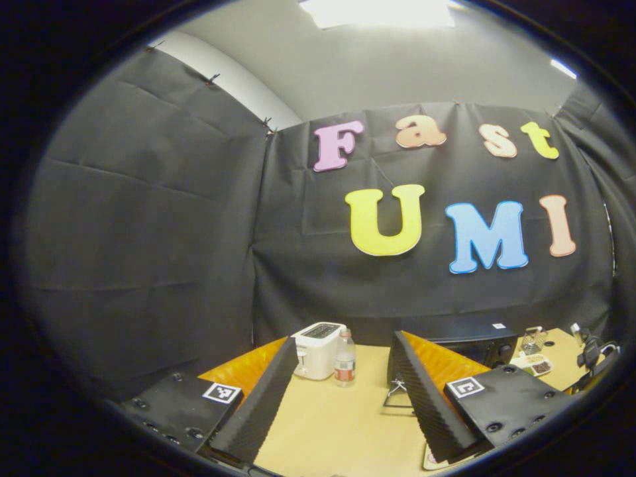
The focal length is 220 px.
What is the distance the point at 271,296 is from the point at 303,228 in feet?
1.449

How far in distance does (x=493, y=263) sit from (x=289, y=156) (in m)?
1.300

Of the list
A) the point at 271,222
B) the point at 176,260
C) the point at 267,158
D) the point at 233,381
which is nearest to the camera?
the point at 233,381

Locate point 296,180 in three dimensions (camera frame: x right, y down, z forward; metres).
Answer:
(-0.129, -0.379, 1.179)

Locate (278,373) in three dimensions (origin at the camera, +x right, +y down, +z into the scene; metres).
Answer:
(-0.025, 0.087, 0.096)

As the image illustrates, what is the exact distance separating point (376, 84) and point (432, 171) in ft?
6.876

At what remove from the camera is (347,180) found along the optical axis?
1.035 metres

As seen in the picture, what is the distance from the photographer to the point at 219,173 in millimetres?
964

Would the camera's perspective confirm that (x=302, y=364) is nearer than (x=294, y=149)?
Yes

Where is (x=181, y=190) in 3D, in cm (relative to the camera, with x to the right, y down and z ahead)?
(-59.5, -23.5, 75.6)

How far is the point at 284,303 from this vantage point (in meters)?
1.055

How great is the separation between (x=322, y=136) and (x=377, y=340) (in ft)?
4.338

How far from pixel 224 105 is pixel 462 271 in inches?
63.59

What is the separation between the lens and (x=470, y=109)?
74.8cm

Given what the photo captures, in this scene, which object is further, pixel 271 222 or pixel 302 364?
pixel 271 222

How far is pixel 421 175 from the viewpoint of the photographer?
0.854 m

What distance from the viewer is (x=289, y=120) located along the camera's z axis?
2554 mm

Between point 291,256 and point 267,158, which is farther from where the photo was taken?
point 267,158

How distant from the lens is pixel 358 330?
85.6 cm

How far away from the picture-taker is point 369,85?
6.288 ft

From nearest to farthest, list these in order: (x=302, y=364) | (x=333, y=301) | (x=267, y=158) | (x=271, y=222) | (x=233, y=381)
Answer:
1. (x=233, y=381)
2. (x=302, y=364)
3. (x=333, y=301)
4. (x=271, y=222)
5. (x=267, y=158)

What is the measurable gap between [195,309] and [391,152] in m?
1.233

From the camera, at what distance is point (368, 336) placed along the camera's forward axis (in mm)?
829
